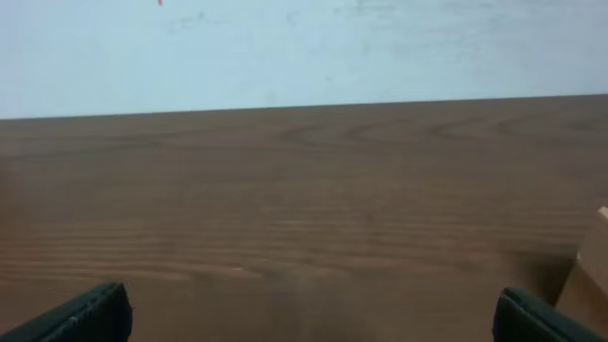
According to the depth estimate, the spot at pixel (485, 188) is 41 cm from the camera.
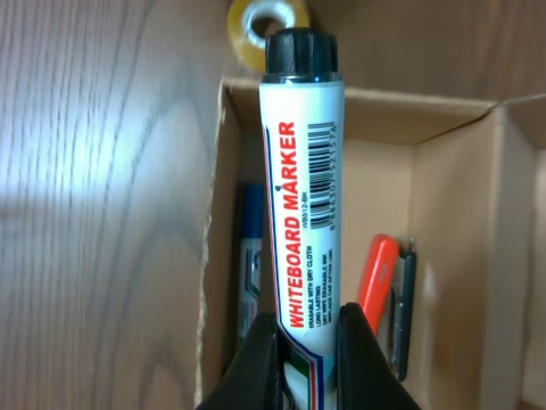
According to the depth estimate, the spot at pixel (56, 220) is 27 cm from the camera.
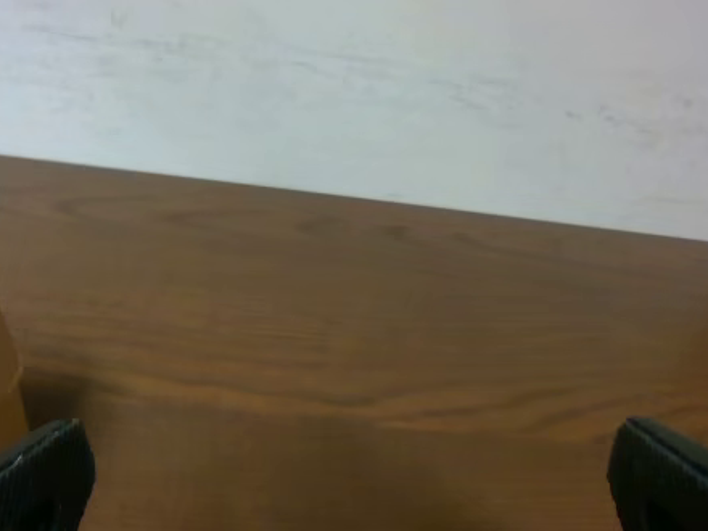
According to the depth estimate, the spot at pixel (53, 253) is 43 cm from the camera.
